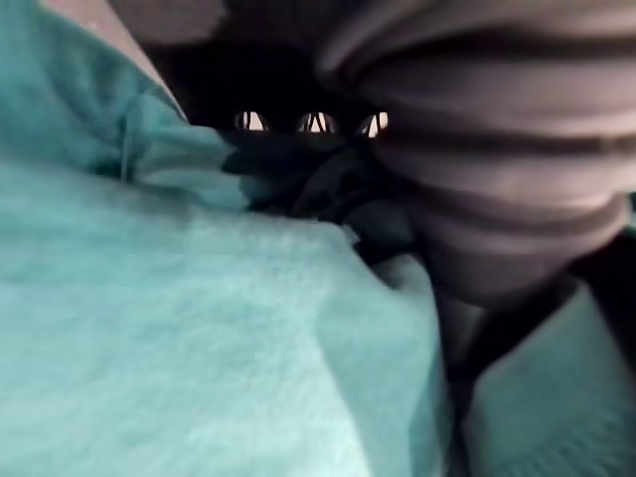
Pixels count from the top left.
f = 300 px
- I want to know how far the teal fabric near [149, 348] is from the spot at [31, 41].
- 3.8 in
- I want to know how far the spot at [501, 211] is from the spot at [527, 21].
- 1.7 in
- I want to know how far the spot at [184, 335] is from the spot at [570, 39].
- 4.0 in
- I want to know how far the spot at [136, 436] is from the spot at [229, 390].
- 0.5 in
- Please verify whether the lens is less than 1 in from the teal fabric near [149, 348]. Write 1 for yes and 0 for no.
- 0
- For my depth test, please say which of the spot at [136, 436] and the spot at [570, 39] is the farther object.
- the spot at [570, 39]
